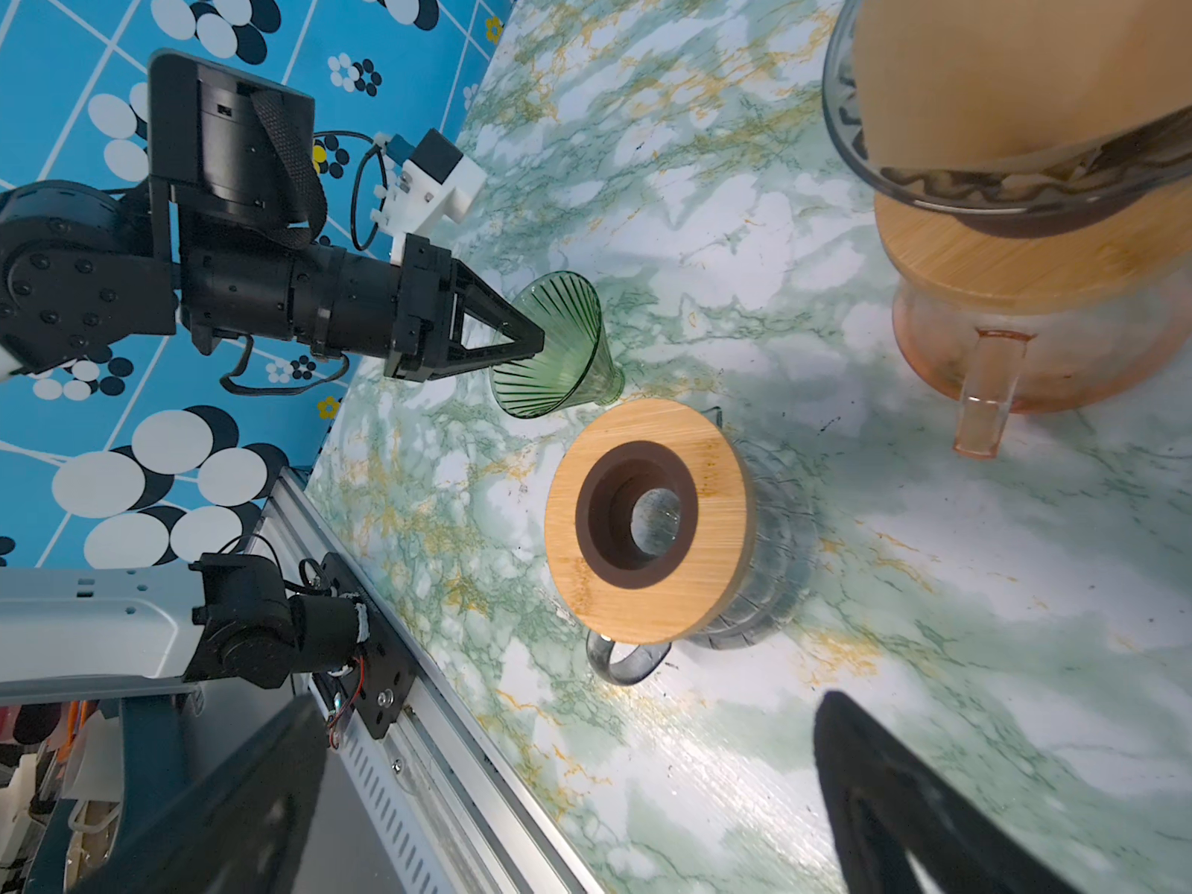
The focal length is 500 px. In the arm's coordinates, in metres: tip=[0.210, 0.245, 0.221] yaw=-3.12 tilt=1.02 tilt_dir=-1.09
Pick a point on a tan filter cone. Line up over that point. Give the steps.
Tan filter cone: pixel (1012, 77)
Spot straight below the gripper: (810, 683)
Gap right in the picture ≈ 0.118 m
Gap up in the picture ≈ 0.169 m
Picture right, in the arm's axes = (cos(yaw), sin(yaw)) = (cos(-3.12), sin(-3.12)) = (-1.000, -0.022)
Picture up, in the arm's axes = (-sin(yaw), cos(yaw)) = (0.022, -1.000)
Move = gap right * picture right + gap up * picture up = 0.118 * (-1.000, -0.022) + 0.169 * (0.022, -1.000) = (-0.114, -0.172) m
Goal = tip + move = (0.210, 0.245) + (-0.114, -0.172) = (0.096, 0.073) m
Distance to move = sqrt((-0.114)^2 + (-0.172)^2) = 0.206 m
Lined up to begin with (within 0.02 m)? 0.206 >= 0.02, so no
